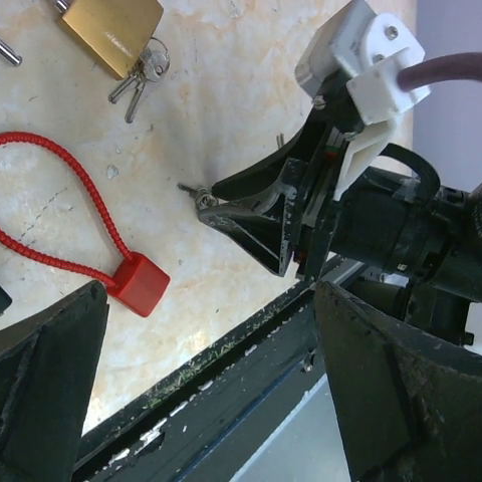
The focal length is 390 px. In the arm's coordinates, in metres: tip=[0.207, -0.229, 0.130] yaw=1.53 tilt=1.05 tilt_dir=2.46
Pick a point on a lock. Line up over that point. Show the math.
Lock: at (113, 29)
Spot straight below the gripper: (73, 261)
Offset right in the picture ~ 0.022 m
Offset up in the picture ~ 0.131 m
Picture right, in the arm's axes = (cos(yaw), sin(yaw)) = (cos(1.53), sin(1.53)) = (0.041, 0.999)
Picture up, in the arm's axes = (-sin(yaw), cos(yaw)) = (-0.999, 0.041)
Move = offset right * picture right + offset up * picture up = 0.022 * (0.041, 0.999) + 0.131 * (-0.999, 0.041) = (-0.130, 0.027) m
Target = tip + move = (0.207, -0.229) + (-0.130, 0.027) = (0.077, -0.202) m
Distance to move = sqrt((-0.130)**2 + 0.027**2) = 0.133 m
Already lined up (within 0.02 m)? 0.133 >= 0.02, so no
